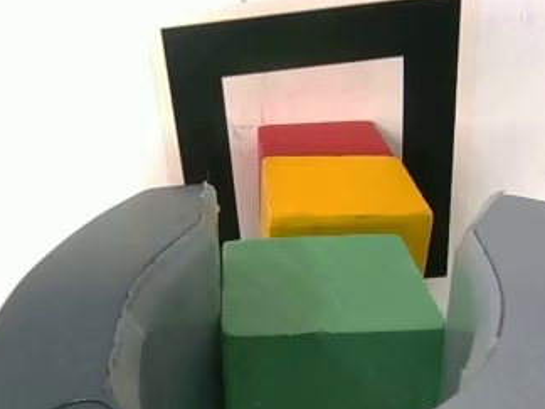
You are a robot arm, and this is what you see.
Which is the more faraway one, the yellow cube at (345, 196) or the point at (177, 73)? the point at (177, 73)
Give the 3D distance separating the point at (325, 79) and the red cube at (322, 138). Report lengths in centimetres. roughly 2.2 centimetres
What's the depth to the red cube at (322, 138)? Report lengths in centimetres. roughly 22.0 centimetres
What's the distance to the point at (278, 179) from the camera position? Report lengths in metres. roughly 0.184 metres
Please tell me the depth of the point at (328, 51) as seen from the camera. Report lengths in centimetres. roughly 22.4 centimetres
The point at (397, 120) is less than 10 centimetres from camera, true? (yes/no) no
